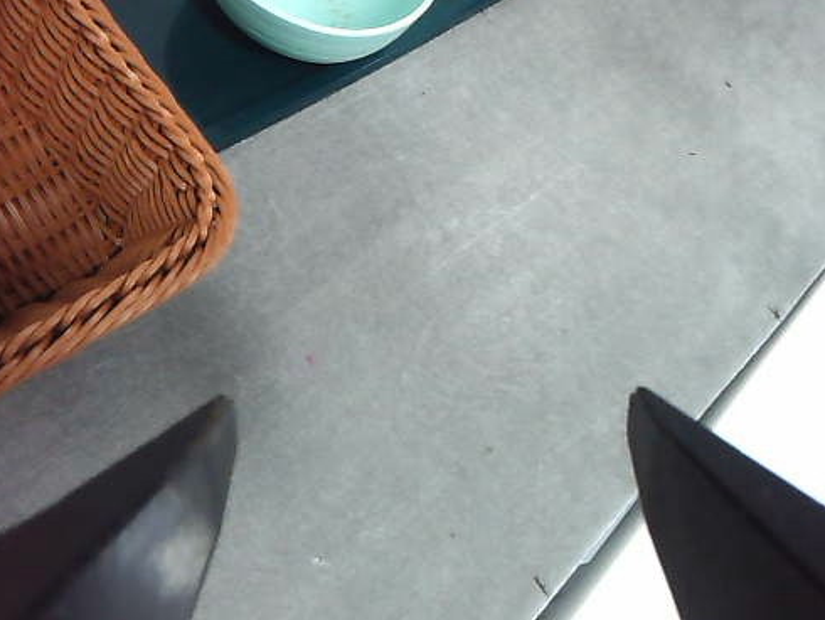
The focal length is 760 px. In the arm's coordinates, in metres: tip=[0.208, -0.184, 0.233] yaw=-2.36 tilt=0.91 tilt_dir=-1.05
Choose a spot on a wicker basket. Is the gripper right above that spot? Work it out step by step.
Wicker basket: at (34, 160)
Spot straight below the gripper: (264, 558)
Offset right in the image ≈ -0.113 m
Offset up in the image ≈ 0.146 m
Image right, in the arm's axes = (cos(yaw), sin(yaw)) = (cos(-2.36), sin(-2.36)) = (-0.710, -0.704)
Image up, in the arm's axes = (-sin(yaw), cos(yaw)) = (0.704, -0.710)
Move = offset right × image right + offset up × image up = -0.113 × (-0.710, -0.704) + 0.146 × (0.704, -0.710) = (0.183, -0.024) m
Target = tip + move = (0.208, -0.184) + (0.183, -0.024) = (0.391, -0.208) m
Distance to move = √(0.183² + (-0.024)²) = 0.185 m
Lined up (within 0.02 m)? 0.185 ≥ 0.02, so no
